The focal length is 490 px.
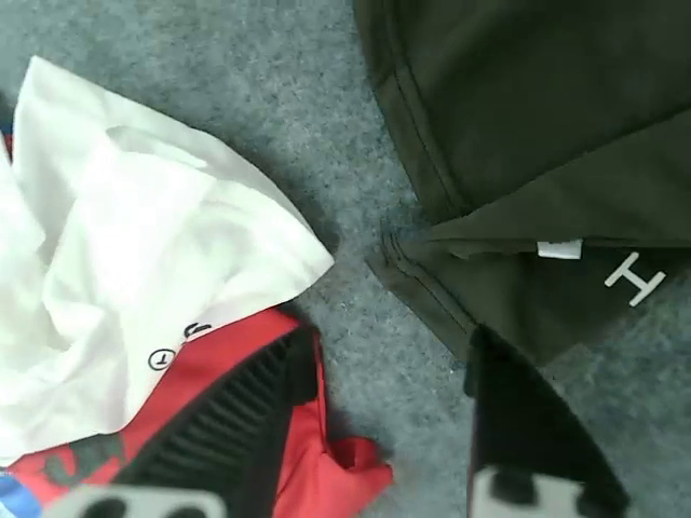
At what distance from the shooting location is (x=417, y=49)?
0.213 m

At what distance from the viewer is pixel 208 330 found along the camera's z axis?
21.9 cm

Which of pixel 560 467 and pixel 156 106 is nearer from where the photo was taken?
pixel 560 467

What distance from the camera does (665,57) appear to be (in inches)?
8.08

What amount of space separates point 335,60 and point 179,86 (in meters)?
0.073

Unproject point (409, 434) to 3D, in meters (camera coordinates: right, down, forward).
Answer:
(0.033, 0.088, 0.246)

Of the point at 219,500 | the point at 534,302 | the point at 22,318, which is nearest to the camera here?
the point at 219,500

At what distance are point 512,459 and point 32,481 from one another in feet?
0.784

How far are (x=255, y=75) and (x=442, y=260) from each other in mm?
121

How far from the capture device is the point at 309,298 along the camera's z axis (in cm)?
23.8

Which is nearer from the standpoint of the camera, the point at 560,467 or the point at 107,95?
the point at 560,467

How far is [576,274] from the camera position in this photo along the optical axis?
217mm

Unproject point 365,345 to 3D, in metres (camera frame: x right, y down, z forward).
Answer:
(0.011, 0.042, 0.240)

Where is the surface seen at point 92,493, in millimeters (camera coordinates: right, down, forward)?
(-38, 35, 74)

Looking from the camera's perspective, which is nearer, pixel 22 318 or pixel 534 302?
pixel 22 318

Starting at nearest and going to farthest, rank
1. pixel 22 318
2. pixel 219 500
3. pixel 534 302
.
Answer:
1. pixel 219 500
2. pixel 22 318
3. pixel 534 302

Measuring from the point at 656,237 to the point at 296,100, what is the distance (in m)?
0.164

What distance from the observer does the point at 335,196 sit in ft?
0.748

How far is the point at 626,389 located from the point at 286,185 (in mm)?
187

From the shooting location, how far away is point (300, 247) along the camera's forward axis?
0.213 metres

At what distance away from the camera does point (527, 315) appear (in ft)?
0.735

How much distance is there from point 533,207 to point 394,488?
0.157 meters

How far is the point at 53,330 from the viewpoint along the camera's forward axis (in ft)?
0.642
